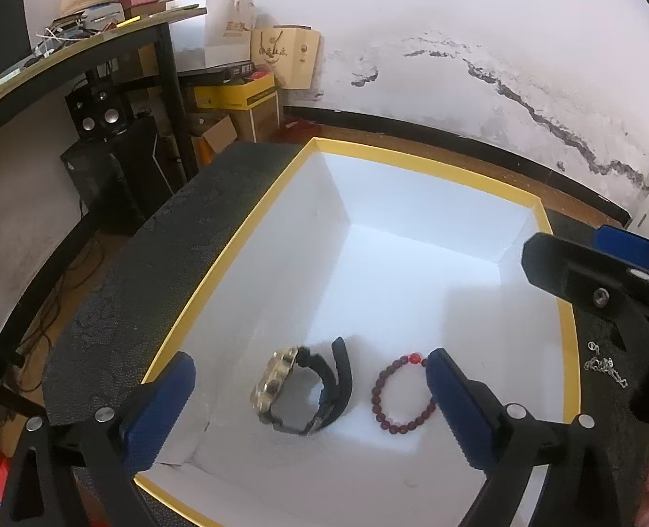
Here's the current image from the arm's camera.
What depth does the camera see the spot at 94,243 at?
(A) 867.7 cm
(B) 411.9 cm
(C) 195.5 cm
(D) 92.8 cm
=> (D) 92.8 cm
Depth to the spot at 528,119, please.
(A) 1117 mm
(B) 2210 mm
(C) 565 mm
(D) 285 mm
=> (A) 1117 mm
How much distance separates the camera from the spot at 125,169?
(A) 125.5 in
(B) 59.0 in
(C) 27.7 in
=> (C) 27.7 in
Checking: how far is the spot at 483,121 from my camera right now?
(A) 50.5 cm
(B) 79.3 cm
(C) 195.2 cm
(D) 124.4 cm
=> (D) 124.4 cm
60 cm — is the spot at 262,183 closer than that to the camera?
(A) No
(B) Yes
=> (B) Yes
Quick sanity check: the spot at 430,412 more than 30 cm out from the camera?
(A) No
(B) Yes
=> (A) No
